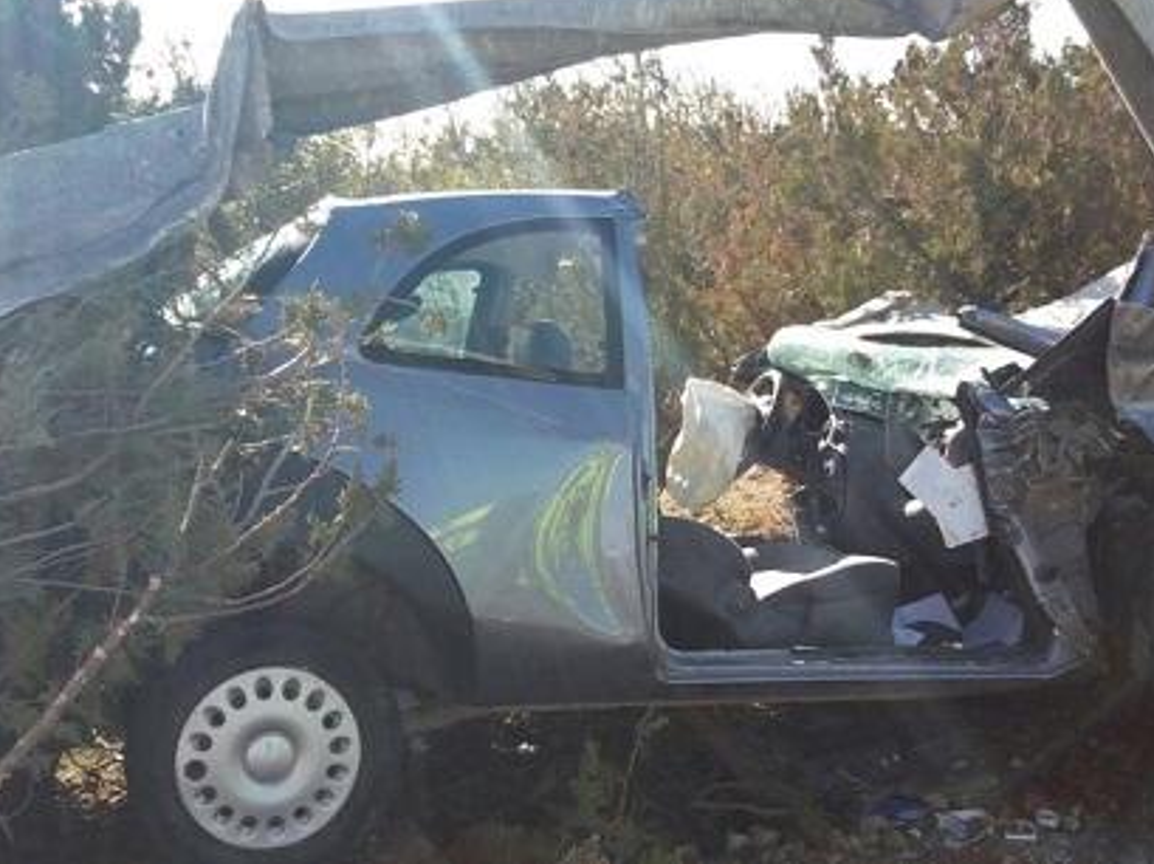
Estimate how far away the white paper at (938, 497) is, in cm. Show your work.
Edge pixels: (920, 451), (983, 539)
True size ≈ 35.7 cm
Apparent size = √((983 − 920)² + (539 − 451)²) = 108 px
Focal length ≈ 1450 px
Distance from the camera = focal length × true size / apparent size = 1450 × 35.7 / 108 = 479.3 cm
